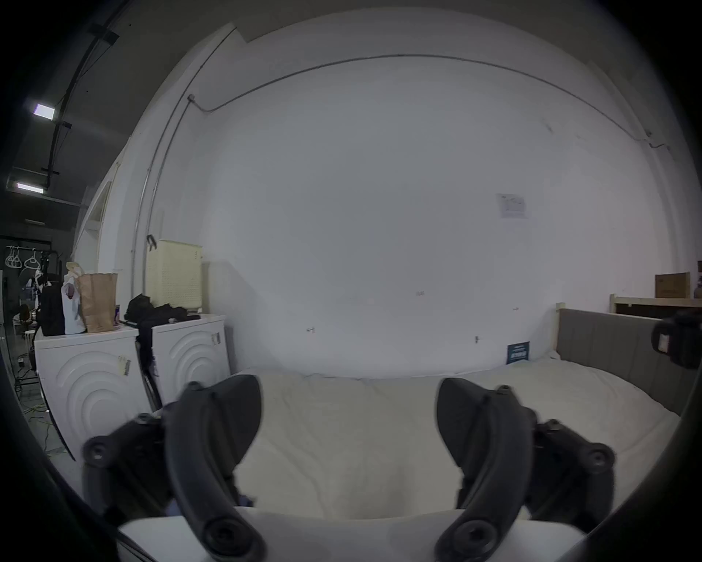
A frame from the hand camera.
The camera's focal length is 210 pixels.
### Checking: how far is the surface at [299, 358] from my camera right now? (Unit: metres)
~1.218 metres

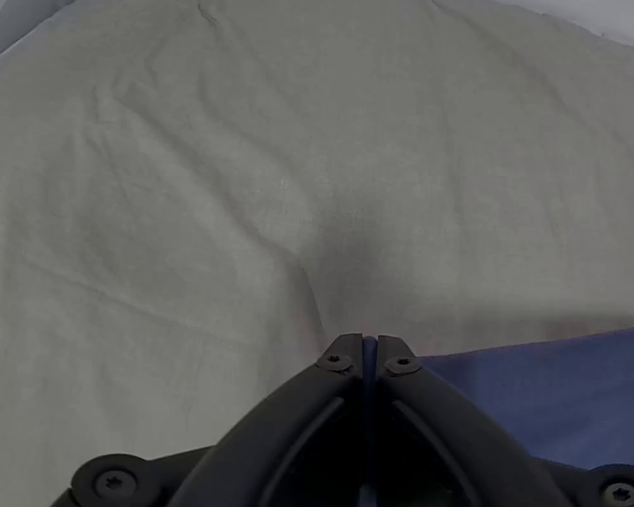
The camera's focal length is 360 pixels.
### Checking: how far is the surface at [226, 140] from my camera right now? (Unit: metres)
~0.317 metres

